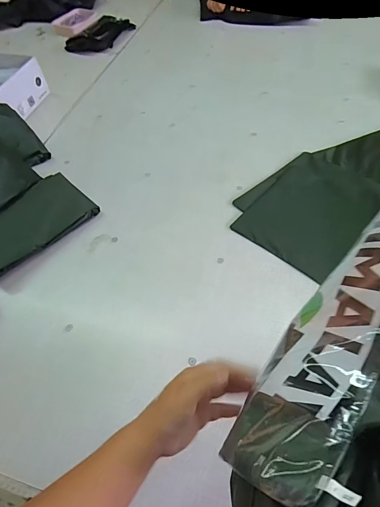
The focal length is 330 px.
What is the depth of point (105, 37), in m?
1.371
